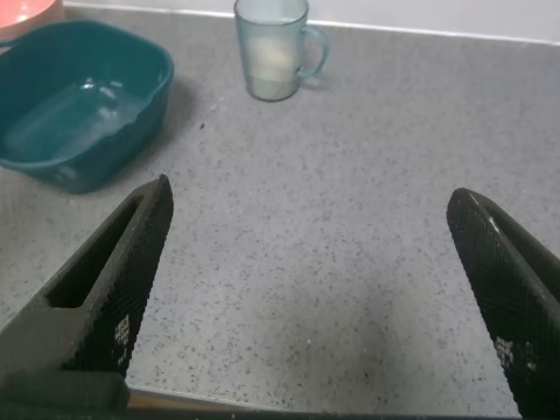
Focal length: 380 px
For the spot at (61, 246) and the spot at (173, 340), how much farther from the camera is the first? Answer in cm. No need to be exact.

5 centimetres.

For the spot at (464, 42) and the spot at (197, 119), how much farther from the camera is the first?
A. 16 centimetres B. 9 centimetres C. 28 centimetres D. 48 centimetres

A.

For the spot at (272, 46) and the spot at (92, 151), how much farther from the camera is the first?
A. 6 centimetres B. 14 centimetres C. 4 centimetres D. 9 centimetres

D.

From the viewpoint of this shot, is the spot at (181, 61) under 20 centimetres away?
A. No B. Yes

A.

